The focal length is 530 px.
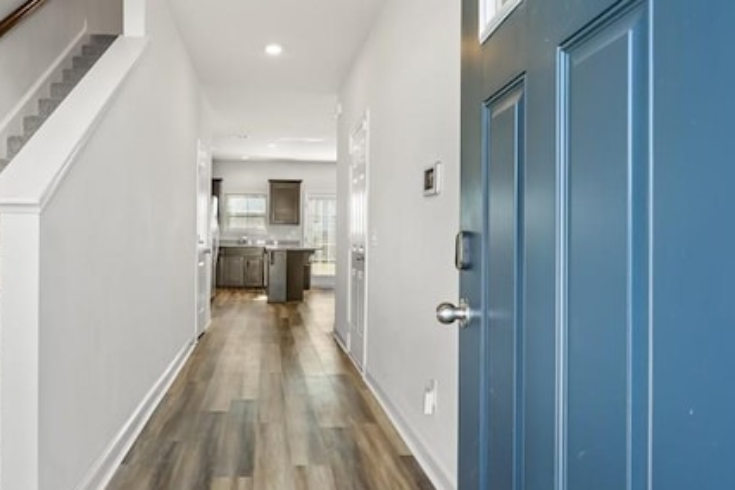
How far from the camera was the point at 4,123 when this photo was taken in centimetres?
308

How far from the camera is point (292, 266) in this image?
27.9 ft

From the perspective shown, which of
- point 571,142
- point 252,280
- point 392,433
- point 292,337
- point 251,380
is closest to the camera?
point 571,142

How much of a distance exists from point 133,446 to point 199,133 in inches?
135

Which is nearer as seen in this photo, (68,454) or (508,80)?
(508,80)

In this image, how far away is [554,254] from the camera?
2.64 feet

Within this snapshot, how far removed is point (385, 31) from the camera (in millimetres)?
3523

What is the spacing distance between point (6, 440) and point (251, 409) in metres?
1.81

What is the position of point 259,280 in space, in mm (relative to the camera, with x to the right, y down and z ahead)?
(-2128, 688, 10185)

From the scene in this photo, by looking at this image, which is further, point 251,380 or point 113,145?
point 251,380

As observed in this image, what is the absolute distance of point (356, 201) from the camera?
4555 mm

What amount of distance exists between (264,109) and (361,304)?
333cm

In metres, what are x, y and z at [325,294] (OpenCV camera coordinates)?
(-0.83, 0.91, 9.94)

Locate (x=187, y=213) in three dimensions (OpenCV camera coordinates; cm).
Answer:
(-154, -27, 436)

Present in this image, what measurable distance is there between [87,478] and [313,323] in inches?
181

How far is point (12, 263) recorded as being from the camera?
4.85 feet

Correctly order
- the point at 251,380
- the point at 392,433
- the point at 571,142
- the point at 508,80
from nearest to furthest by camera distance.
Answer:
the point at 571,142
the point at 508,80
the point at 392,433
the point at 251,380

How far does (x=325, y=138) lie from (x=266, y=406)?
5.90 m

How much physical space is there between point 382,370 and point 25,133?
112 inches

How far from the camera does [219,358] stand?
14.7 feet

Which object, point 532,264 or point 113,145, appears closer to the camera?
point 532,264

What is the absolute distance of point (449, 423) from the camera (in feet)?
7.31

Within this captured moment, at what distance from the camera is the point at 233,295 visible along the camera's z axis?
911 centimetres
